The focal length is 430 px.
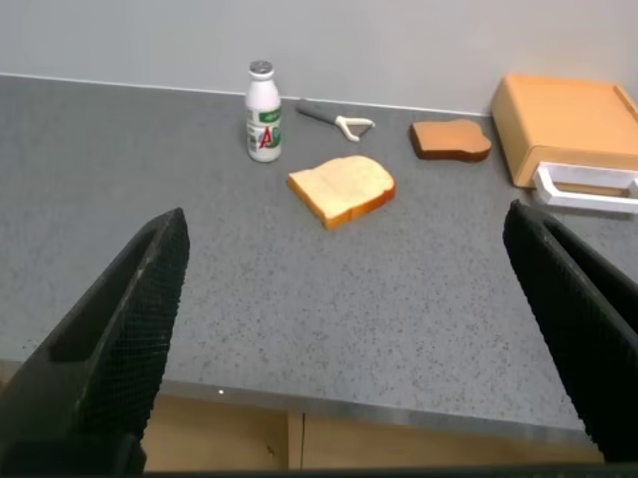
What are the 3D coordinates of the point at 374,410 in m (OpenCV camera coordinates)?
(0.053, 0.167, 0.416)

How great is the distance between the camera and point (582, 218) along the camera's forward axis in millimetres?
605

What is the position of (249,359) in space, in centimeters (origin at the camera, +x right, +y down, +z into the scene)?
(-7.1, 12.3, 43.8)

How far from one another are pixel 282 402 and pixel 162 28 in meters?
0.654

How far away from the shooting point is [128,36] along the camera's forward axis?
748 mm

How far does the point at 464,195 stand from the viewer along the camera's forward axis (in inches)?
24.68

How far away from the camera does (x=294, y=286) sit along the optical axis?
19.81 inches

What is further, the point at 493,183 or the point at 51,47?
the point at 51,47

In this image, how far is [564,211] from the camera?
61.2cm

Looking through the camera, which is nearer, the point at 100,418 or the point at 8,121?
the point at 100,418

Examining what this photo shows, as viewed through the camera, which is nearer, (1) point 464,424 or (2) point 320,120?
(1) point 464,424

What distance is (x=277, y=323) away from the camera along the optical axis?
1.536 ft

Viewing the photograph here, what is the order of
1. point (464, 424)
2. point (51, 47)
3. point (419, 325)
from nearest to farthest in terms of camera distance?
point (464, 424), point (419, 325), point (51, 47)

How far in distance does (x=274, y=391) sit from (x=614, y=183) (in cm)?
54.7

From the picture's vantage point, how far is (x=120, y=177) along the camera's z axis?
62.4 cm

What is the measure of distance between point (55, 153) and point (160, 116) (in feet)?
0.584

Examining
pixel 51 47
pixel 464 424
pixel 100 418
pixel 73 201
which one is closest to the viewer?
pixel 100 418

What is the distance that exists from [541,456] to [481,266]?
0.213 metres

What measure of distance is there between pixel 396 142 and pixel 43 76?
69.0 cm

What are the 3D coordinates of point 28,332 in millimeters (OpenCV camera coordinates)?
(-308, 99, 446)

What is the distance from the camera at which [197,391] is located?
42.6cm

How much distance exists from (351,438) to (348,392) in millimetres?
75

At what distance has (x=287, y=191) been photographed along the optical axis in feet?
2.028
